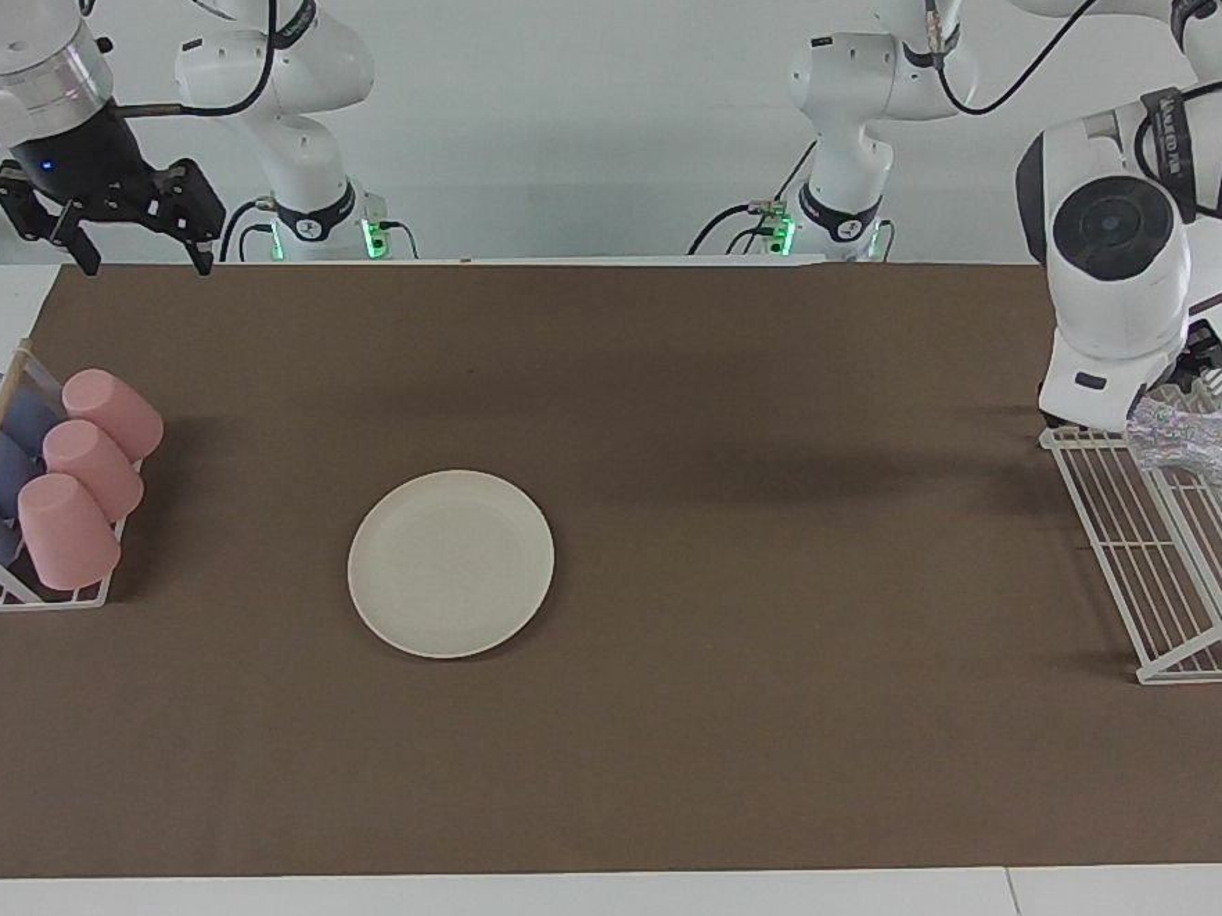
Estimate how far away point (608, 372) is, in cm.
113.5
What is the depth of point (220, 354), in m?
1.136
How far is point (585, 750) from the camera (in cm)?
84.9
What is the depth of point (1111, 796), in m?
0.830
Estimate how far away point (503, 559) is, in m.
0.962
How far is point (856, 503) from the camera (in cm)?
101.7
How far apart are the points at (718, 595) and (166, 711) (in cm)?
58.8
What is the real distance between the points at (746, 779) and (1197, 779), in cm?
45.0
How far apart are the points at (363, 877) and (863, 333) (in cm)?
89.1
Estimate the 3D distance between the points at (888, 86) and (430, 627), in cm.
89.8
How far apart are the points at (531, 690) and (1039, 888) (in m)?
0.506
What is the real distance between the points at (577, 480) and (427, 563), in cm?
20.4
